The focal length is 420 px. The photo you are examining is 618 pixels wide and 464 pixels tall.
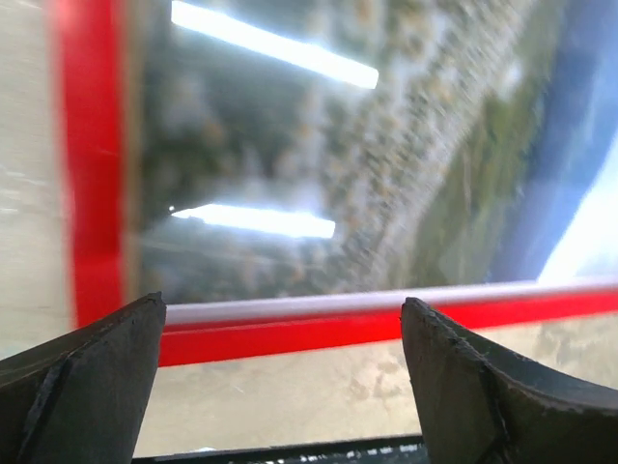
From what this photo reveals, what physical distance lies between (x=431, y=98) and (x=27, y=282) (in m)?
0.206

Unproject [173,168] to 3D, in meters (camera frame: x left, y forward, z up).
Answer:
(0.058, 0.178, 0.027)

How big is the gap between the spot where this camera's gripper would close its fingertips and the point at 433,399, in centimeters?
6.0

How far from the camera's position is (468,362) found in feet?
0.292

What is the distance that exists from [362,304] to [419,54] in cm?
13.7

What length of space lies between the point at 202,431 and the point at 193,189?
0.153 m

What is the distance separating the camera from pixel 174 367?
0.221m

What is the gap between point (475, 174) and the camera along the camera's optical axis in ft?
0.779

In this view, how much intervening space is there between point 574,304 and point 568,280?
0.73 inches

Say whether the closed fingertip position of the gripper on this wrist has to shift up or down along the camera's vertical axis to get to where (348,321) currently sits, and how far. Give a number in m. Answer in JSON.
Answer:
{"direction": "down", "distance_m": 0.026}

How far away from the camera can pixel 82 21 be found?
0.137 m

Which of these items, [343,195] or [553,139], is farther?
[553,139]

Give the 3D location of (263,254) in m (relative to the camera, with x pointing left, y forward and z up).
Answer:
(0.023, 0.211, -0.012)

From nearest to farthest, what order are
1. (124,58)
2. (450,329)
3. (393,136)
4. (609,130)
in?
(450,329) → (124,58) → (393,136) → (609,130)

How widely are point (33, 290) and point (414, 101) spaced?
0.197m

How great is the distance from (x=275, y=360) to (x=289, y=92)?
150 millimetres

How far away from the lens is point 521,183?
251 millimetres

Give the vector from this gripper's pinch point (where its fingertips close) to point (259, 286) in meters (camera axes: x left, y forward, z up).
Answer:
(0.017, 0.070, -0.003)

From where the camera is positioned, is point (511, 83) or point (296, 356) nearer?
point (511, 83)

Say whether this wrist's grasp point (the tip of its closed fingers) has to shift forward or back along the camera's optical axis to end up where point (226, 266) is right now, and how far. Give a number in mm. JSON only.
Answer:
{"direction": "forward", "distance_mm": 59}

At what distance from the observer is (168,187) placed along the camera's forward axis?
0.591 feet

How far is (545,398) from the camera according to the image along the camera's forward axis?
64 mm

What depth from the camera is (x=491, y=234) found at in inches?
10.20

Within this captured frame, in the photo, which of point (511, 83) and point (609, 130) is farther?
point (609, 130)

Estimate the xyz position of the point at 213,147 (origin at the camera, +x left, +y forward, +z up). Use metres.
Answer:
(0.041, 0.181, 0.037)

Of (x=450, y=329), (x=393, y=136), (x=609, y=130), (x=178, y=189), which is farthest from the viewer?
(x=609, y=130)

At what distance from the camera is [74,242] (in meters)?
0.166
